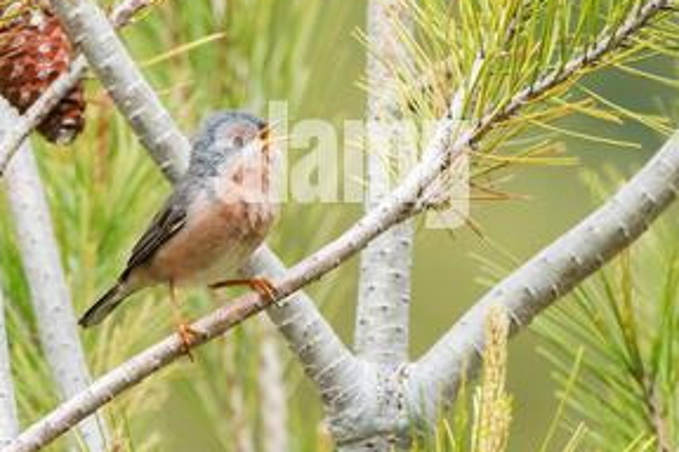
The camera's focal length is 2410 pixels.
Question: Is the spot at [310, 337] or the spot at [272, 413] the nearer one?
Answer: The spot at [310, 337].

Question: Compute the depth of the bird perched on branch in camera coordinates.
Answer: ~108.9 cm.

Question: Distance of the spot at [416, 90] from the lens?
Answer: ~78.5 cm.

